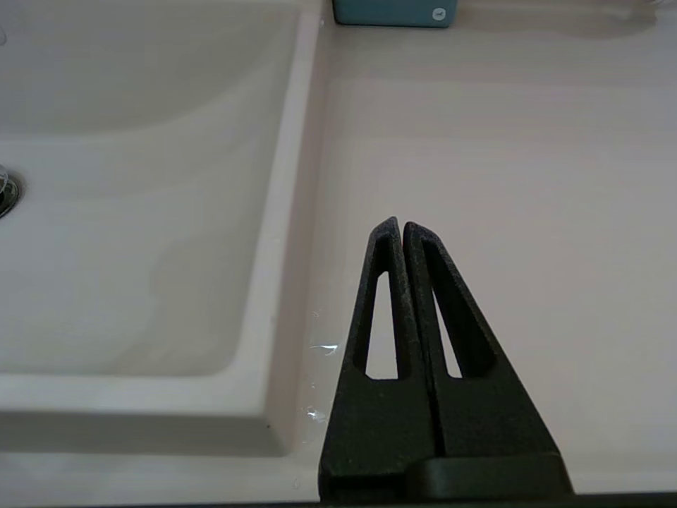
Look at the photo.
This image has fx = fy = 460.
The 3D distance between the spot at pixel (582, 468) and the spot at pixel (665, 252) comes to 15.7 cm.
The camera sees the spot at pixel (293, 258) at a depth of 25.4 cm.
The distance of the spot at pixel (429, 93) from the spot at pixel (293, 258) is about 21.2 cm.
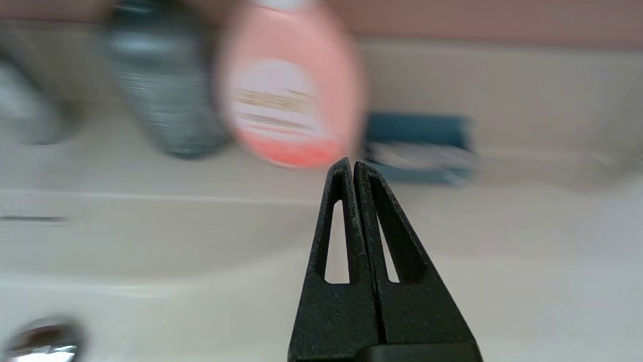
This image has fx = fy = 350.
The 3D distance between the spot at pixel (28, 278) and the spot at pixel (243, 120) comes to 30.1 cm.
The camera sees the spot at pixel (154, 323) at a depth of 35.0 cm.
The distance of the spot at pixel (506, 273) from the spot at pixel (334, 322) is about 30.9 cm.
